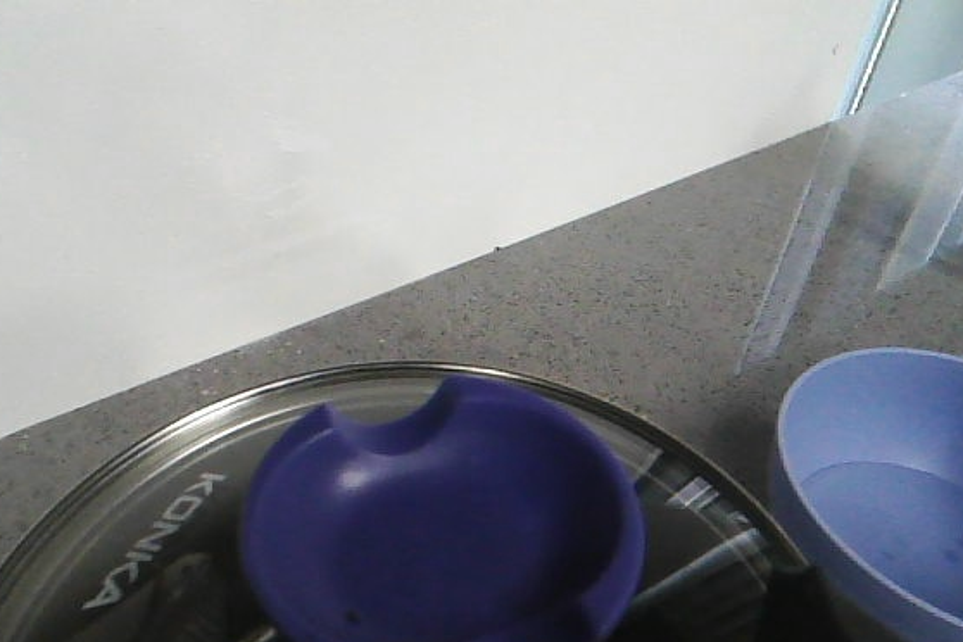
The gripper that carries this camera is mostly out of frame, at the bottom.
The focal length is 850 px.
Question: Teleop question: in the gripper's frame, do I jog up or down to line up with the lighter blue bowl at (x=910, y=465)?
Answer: down

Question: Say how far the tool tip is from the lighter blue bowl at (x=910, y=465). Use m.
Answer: 0.329 m

